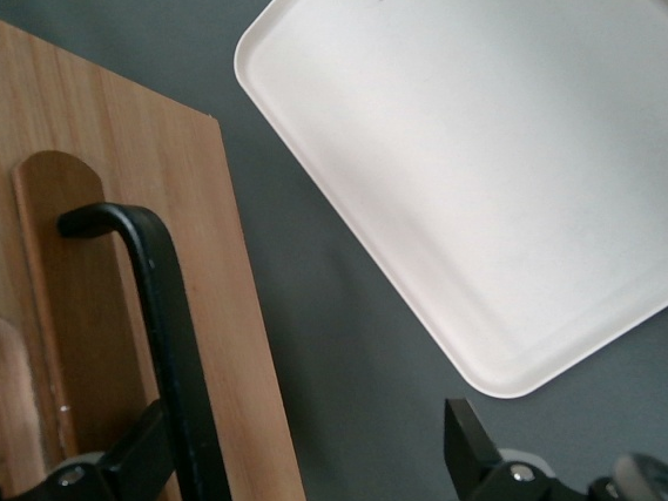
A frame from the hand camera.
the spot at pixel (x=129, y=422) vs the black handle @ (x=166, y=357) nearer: black handle @ (x=166, y=357)
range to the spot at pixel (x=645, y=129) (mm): 306
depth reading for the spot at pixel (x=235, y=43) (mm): 425
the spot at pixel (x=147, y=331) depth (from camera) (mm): 118
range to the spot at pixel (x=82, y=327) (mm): 137
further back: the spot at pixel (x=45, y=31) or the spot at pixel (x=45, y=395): spot at pixel (x=45, y=31)
